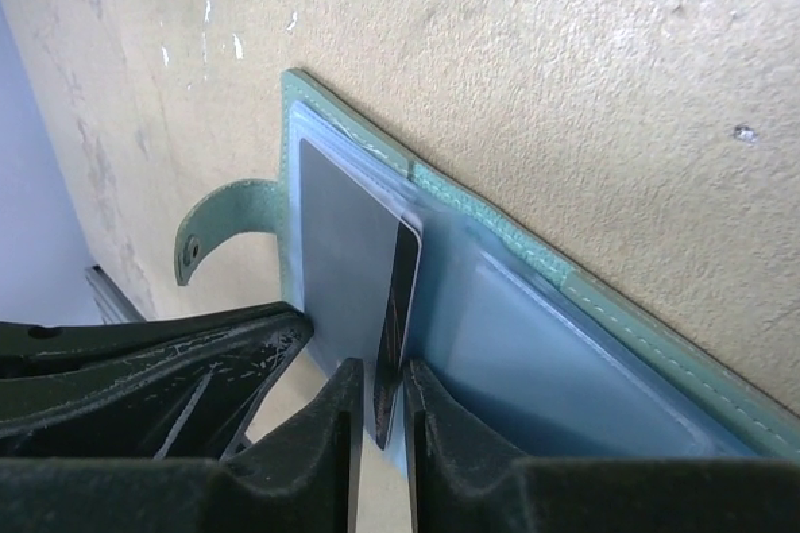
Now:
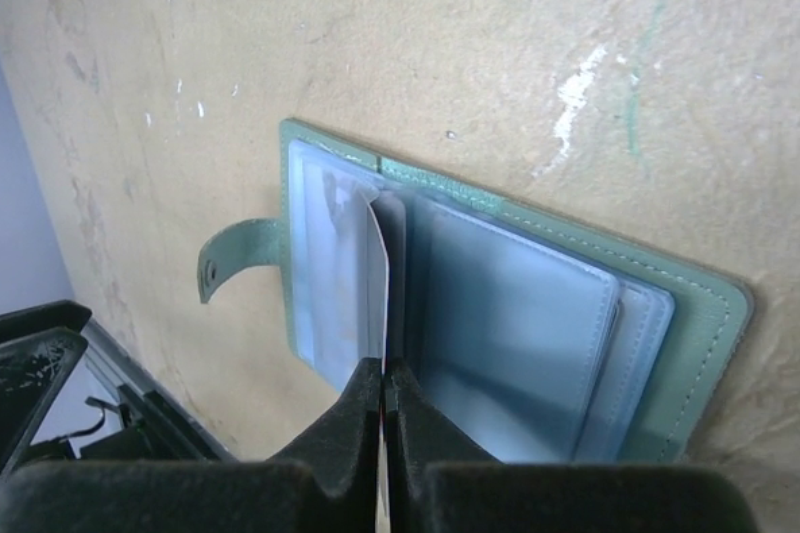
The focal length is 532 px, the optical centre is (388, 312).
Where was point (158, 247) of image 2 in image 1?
[179, 217]
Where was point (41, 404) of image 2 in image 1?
moved
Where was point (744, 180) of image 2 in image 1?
out of view
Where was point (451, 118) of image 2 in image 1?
[755, 101]
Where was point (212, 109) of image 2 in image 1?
[255, 49]
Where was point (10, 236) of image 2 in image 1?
[14, 181]
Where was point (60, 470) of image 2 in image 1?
on the gripper
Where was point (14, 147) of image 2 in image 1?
[13, 78]
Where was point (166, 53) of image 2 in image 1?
out of view
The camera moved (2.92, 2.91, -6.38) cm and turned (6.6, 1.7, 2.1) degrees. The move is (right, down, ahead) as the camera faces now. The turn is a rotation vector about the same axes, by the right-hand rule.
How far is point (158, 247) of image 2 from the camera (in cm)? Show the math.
Same point in image 1: (179, 217)
Lens distortion: small
Corrected for the turn = (179, 217) rotated by (-6.6, -1.7, -2.1) degrees = (161, 286)
Disparity in y = 286 - 247 = 39 px
Pixels from centre = 286 - 312 = -26 px
Depth = (focal length * move down - pixels from centre * move ahead) / disparity = (532 * 2.91 - (-26) * (-6.38)) / 39 = (1548.12 - 165.88) / 39 = 1382.24 / 39 = 35.4 cm
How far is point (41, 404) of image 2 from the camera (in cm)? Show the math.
Same point in image 1: it moved, so can't triangulate
Estimated depth ~ 21.3 cm
